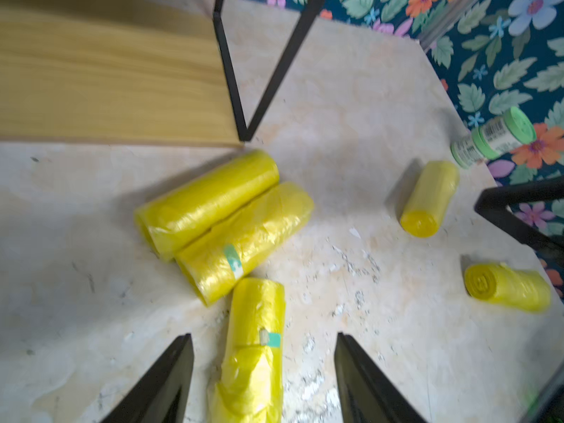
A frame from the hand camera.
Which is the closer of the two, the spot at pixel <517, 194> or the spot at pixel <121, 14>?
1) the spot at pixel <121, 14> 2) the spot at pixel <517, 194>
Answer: 2
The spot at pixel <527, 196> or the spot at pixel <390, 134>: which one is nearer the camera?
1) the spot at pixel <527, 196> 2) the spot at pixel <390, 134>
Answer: 1
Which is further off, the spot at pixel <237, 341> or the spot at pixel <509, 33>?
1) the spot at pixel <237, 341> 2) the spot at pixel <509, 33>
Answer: 2
